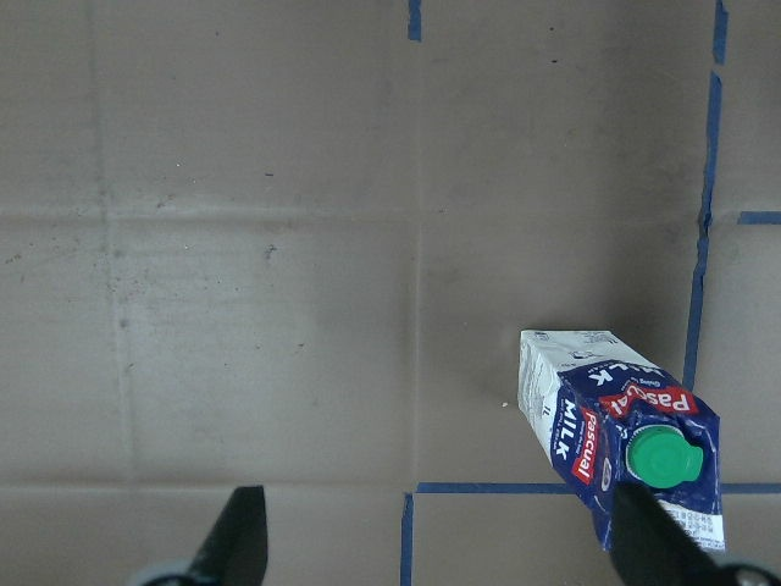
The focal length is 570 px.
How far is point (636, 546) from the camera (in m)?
0.129
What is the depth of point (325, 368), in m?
0.473
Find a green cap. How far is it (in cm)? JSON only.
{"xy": [660, 457], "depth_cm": 28.7}
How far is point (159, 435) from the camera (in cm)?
48.2
